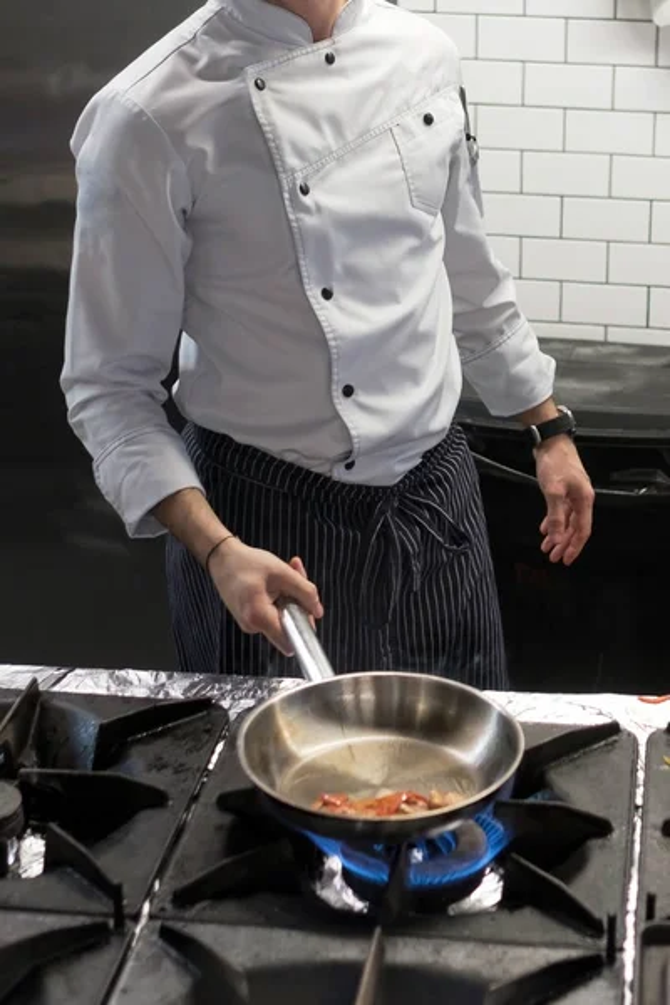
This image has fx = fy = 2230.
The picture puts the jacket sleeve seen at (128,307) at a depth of 7.4 feet.
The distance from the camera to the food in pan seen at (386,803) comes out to 5.8 feet.
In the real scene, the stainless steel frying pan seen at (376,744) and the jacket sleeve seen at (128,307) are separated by 1.9 feet, point to point.
